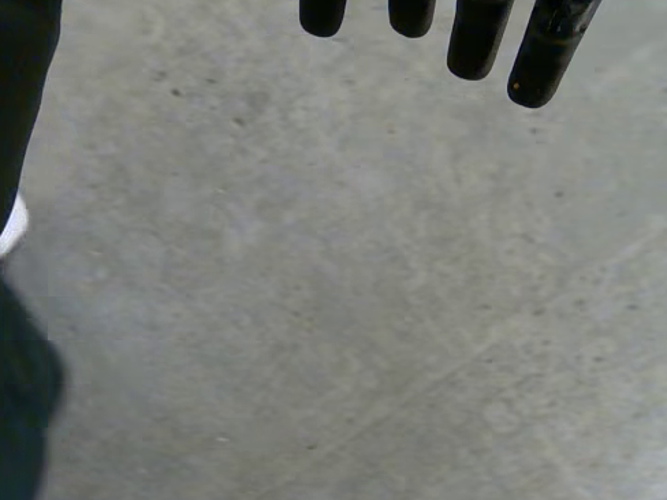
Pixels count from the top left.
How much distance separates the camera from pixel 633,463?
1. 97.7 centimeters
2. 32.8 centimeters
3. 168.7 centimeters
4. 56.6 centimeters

1

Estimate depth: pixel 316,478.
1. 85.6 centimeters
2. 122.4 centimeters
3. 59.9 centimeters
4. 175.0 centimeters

1

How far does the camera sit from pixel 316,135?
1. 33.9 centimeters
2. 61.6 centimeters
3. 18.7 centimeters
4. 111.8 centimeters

2

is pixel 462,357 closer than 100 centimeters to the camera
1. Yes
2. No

1

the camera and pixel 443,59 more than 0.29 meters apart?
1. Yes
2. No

1

